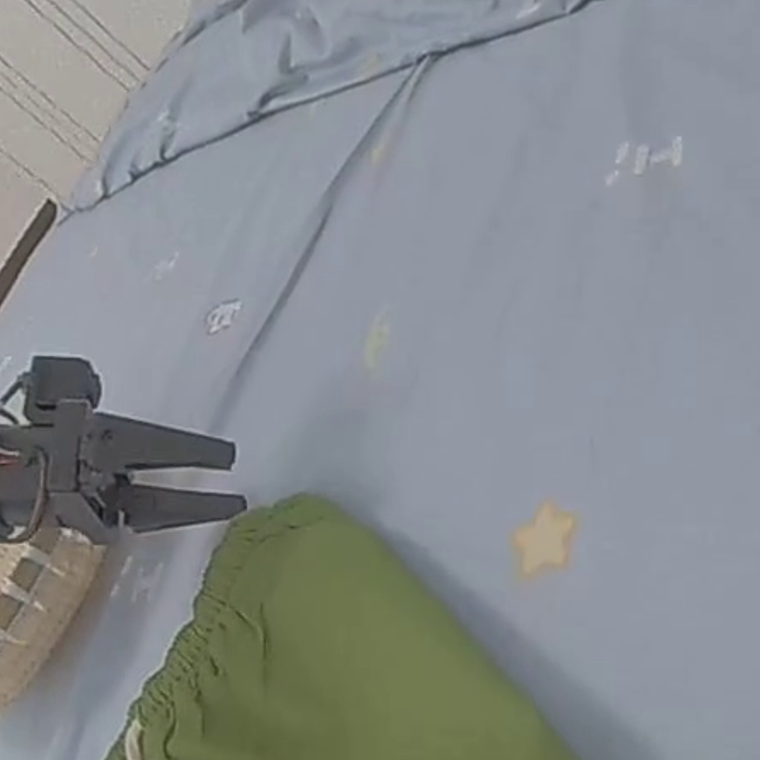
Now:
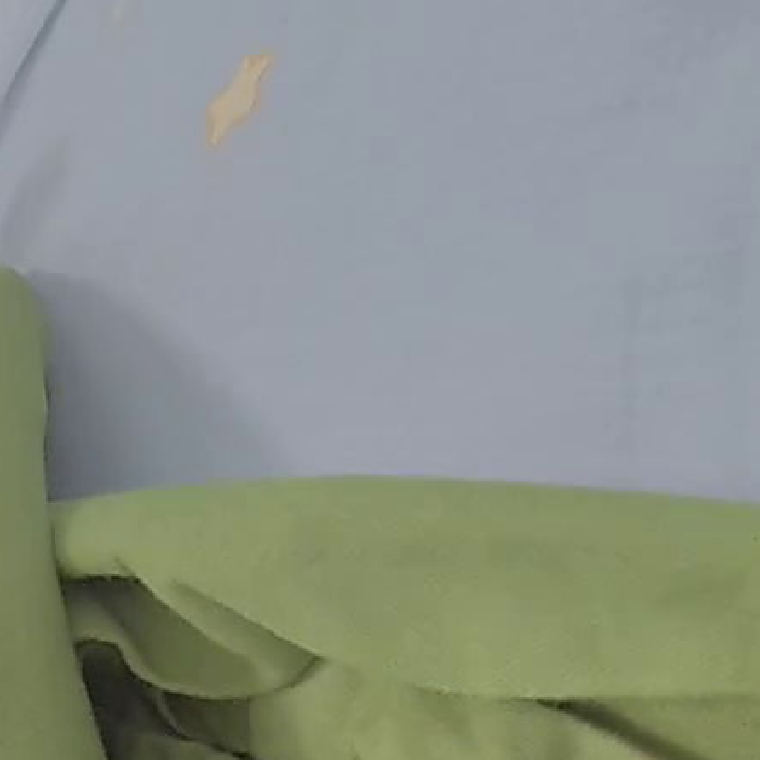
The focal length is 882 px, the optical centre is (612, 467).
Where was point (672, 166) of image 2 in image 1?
out of view
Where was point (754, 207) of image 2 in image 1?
out of view
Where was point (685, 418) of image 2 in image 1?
out of view
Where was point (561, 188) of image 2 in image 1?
out of view
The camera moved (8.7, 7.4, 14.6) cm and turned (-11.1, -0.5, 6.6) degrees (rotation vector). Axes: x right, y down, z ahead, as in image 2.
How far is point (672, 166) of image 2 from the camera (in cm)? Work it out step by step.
In image 1: out of view, so can't triangulate
Estimated depth ≈ 13.9 cm
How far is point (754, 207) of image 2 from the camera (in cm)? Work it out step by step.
In image 1: out of view, so can't triangulate
Estimated depth ≈ 12.8 cm
